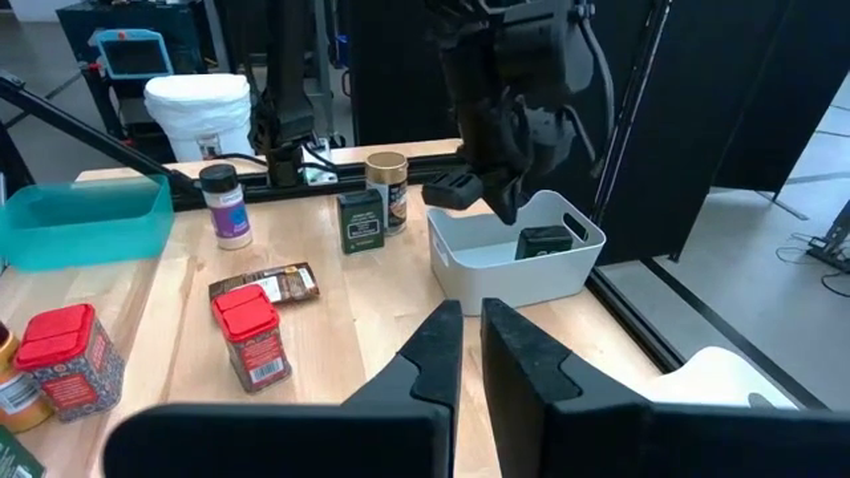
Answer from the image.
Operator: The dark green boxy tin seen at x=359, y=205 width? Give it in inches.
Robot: 2.4 inches
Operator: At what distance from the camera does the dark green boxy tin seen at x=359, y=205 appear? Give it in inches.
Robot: 22.1 inches
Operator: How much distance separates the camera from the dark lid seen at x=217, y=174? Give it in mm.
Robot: 542 millimeters
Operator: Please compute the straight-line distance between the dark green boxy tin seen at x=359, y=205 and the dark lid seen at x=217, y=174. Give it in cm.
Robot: 18.3 centimeters
